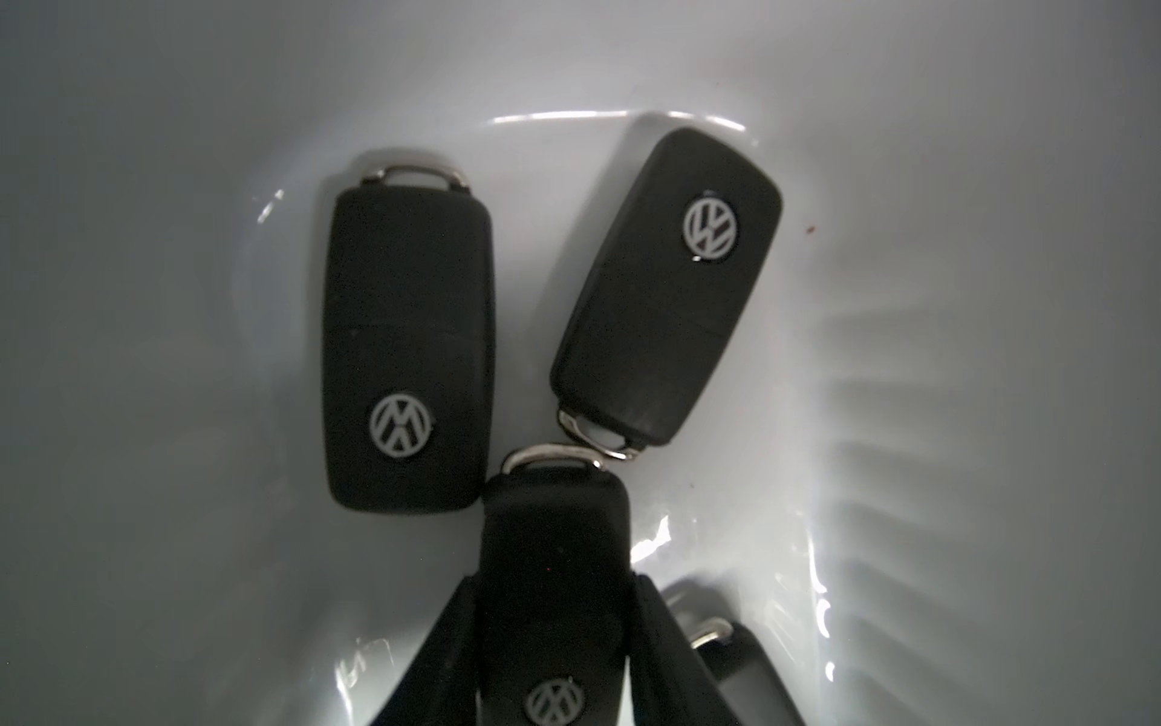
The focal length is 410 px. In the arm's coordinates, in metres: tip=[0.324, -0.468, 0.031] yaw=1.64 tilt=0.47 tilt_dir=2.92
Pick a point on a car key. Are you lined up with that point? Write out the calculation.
Car key: pixel (557, 522)
Where the gripper would land: (561, 595)
Error right in the image: about -0.003 m
Error up in the image: about 0.022 m
Image right, in the arm's axes = (cos(yaw), sin(yaw)) = (cos(1.64), sin(1.64)) = (-0.069, 0.998)
Image up, in the arm's axes = (-sin(yaw), cos(yaw)) = (-0.998, -0.069)
Move = error right * image right + error up * image up = -0.003 * (-0.069, 0.998) + 0.022 * (-0.998, -0.069) = (-0.022, -0.005) m
New position = tip + move = (0.324, -0.468) + (-0.022, -0.005) = (0.302, -0.473) m
Distance to move = sqrt((-0.022)^2 + (-0.005)^2) = 0.023 m
Lined up (within 0.02 m)? 0.023 >= 0.02, so no
